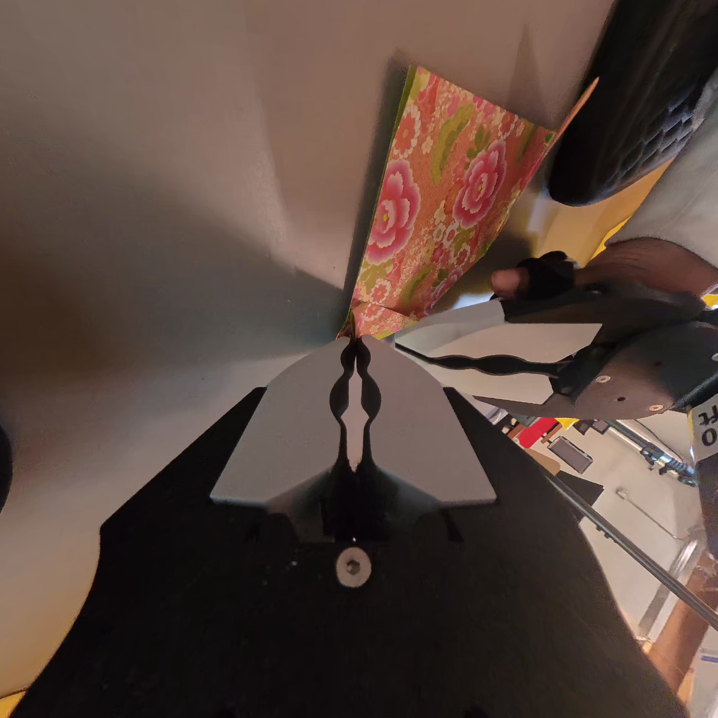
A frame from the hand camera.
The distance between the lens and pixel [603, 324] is 0.132 meters.
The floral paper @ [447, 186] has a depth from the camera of 0.119 meters.
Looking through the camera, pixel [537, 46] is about 0.105 meters away.
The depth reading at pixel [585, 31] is 0.114 meters.
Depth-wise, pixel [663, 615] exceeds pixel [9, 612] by 3.305 meters.
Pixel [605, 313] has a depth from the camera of 0.127 meters.
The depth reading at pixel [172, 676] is 0.039 meters.
